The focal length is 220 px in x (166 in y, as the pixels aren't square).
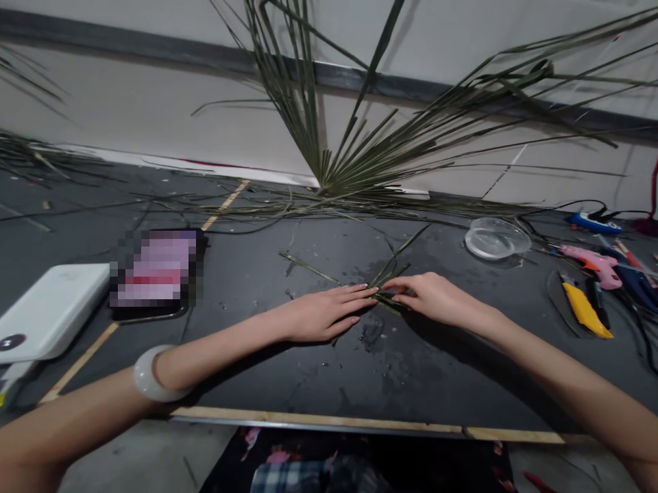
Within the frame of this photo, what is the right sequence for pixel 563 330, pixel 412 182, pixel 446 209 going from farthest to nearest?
pixel 412 182
pixel 446 209
pixel 563 330

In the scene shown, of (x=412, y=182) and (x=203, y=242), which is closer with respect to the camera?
(x=203, y=242)

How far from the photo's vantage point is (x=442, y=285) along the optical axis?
235 millimetres

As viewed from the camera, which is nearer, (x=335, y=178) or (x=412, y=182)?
(x=335, y=178)

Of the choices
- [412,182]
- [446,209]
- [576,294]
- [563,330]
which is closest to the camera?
[563,330]

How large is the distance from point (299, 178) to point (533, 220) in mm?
620

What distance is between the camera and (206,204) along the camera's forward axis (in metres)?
0.495

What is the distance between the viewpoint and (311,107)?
39.3 cm

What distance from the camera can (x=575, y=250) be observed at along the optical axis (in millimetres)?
399

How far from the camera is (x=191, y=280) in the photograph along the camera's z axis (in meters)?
0.370

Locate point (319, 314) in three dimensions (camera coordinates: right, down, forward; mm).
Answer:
(-10, 113, 276)

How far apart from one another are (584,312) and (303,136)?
0.648 m

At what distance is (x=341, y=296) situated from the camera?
308 millimetres

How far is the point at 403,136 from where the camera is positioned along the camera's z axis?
404mm

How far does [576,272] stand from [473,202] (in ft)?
0.968

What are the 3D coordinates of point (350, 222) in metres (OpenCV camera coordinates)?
(0.048, -0.068, 0.459)

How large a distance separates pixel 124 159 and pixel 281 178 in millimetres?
390

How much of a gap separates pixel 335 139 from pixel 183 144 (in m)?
0.388

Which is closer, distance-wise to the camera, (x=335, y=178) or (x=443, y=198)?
(x=335, y=178)

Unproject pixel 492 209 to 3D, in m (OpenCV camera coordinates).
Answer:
(0.425, -0.129, 0.512)

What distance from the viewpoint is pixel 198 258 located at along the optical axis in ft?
1.265

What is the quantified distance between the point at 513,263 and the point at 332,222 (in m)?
0.391

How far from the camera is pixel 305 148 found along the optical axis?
442mm
